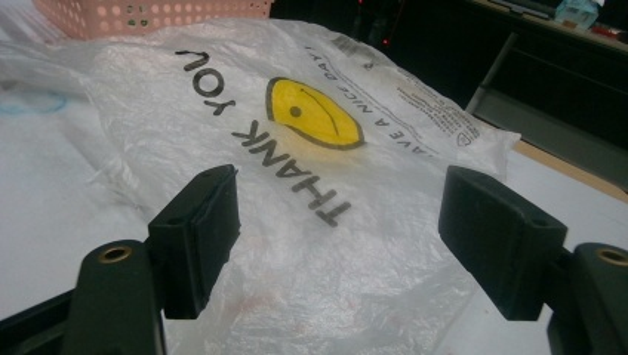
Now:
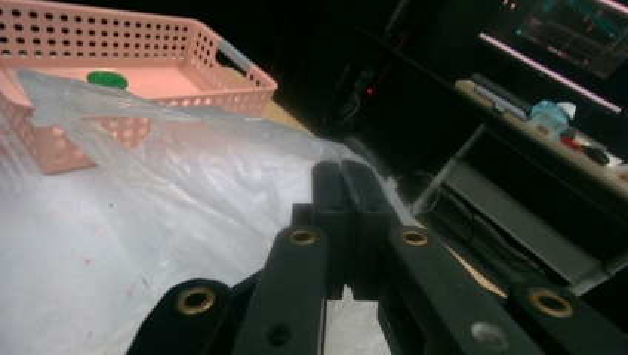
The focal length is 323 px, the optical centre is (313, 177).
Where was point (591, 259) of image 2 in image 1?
out of view
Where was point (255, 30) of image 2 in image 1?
out of view
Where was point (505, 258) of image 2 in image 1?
hidden
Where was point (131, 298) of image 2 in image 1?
[176, 118]
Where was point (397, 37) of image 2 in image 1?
out of view
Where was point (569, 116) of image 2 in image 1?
[599, 4]
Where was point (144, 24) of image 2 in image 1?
out of view
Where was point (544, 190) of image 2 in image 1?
[584, 99]
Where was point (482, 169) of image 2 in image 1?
[512, 92]
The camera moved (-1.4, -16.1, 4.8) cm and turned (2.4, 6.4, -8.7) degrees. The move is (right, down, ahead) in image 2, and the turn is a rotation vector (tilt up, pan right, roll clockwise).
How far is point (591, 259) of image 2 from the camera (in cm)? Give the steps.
In image 1: out of view, so can't triangulate
Estimated depth ≈ 135.6 cm
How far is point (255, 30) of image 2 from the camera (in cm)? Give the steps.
In image 1: out of view, so can't triangulate
Estimated depth ≈ 138.9 cm
